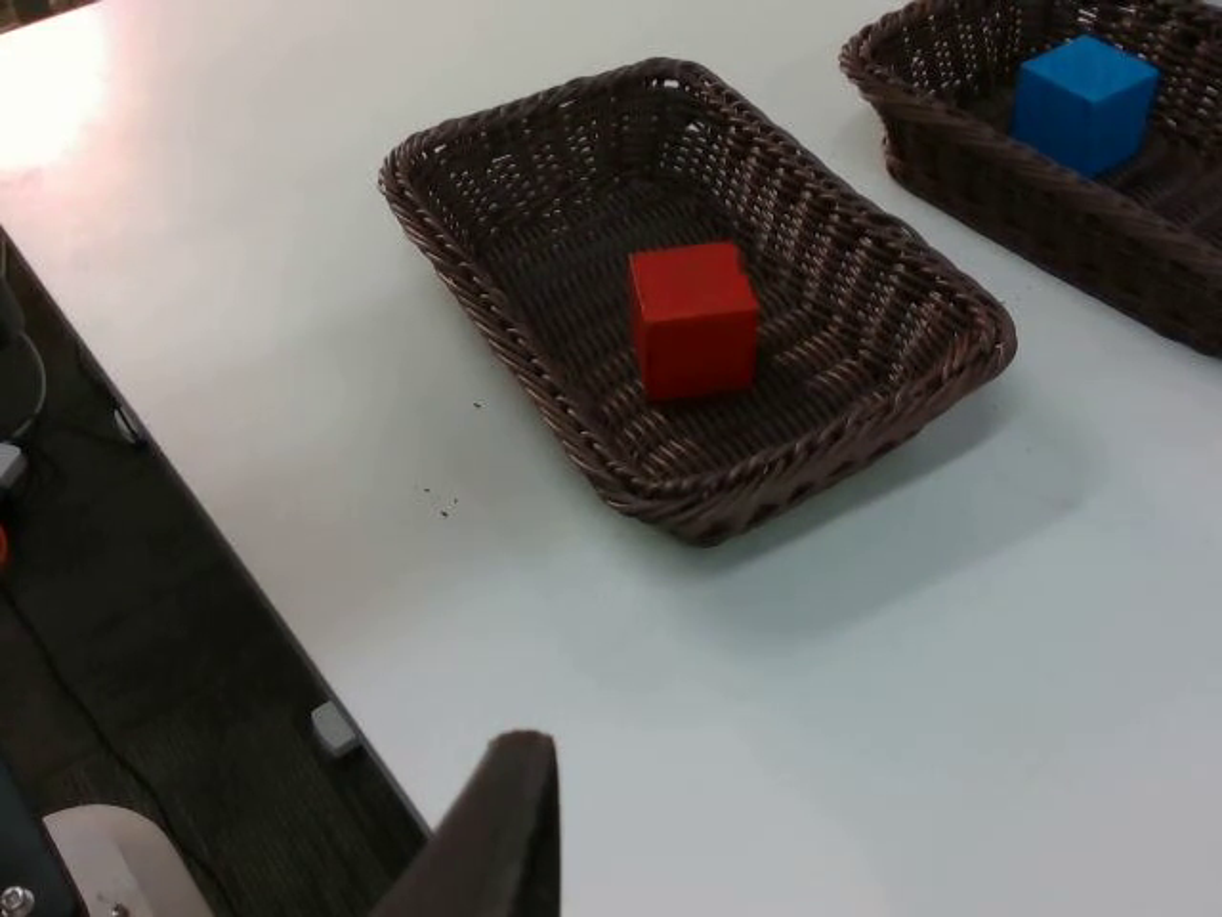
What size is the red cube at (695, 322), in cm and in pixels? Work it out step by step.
Actual size ≈ 6.7 cm
Edge pixels: (685, 246), (705, 394)
Size in the image = √((705 - 685)² + (394 - 246)²) = 149 px
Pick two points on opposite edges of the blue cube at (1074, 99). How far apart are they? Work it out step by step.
Actual size ≈ 7.5 cm
Edge pixels: (1020, 74), (1145, 132)
Size in the image = √((1145 - 1020)² + (132 - 74)²) = 138 px
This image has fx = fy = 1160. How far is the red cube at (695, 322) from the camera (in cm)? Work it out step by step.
Depth = focal length · actual size / size in the image = 1160 · 6.7 / 149 = 52.2 cm
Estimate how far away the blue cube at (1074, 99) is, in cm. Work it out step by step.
Depth = focal length · actual size / size in the image = 1160 · 7.5 / 138 = 63.0 cm
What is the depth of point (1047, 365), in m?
0.56
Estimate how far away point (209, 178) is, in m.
0.69
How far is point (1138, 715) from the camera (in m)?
0.43
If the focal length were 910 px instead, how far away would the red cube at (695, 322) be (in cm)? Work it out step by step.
Depth = focal length · actual size / size in the image = 910 · 6.7 / 149 = 40.9 cm
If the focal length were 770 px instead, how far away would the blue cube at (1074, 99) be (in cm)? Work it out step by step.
Depth = focal length · actual size / size in the image = 770 · 7.5 / 138 = 41.8 cm
